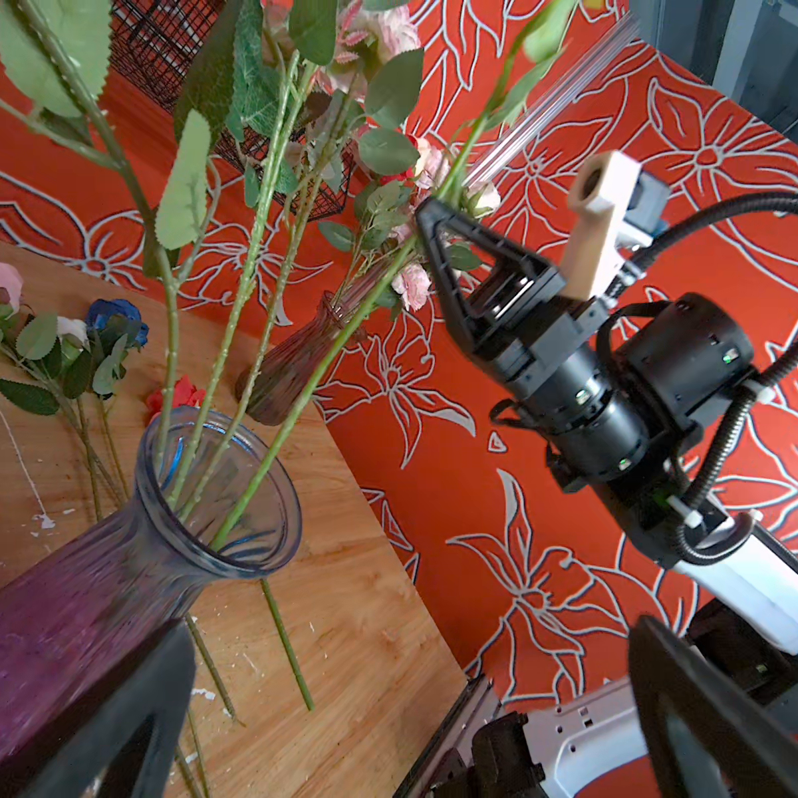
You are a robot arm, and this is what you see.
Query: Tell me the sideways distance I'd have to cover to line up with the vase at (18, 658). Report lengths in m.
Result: Left: 0.205 m
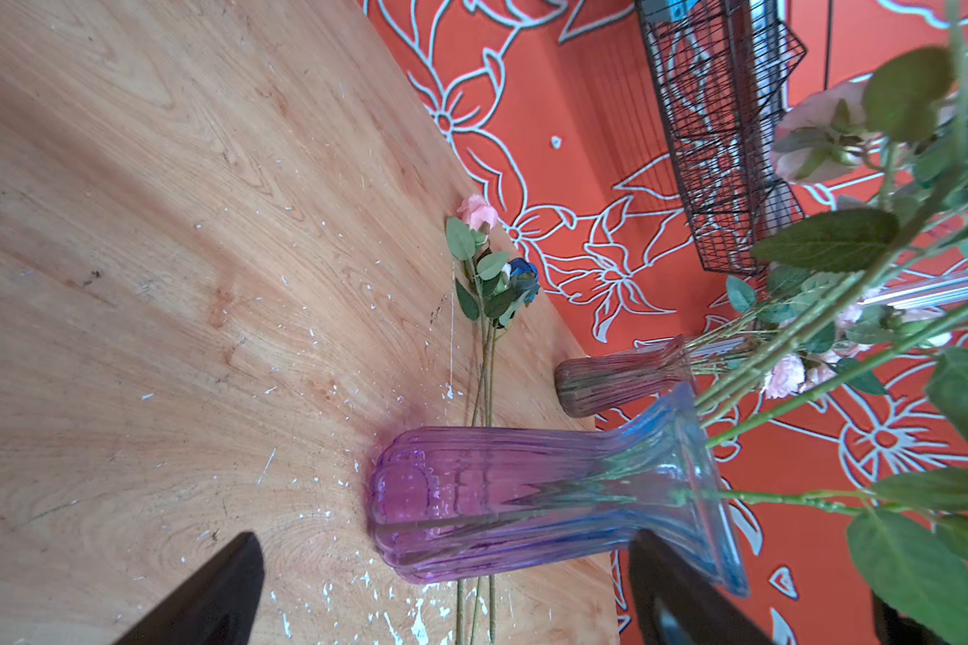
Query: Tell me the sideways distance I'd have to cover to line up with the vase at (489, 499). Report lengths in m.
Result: Right: 0.031 m
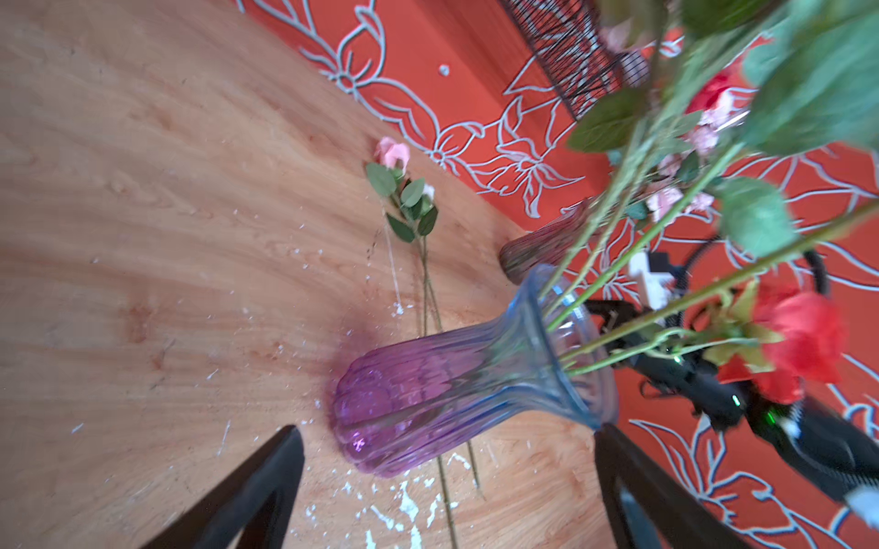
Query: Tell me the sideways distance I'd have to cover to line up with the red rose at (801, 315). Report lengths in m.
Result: Right: 0.253 m
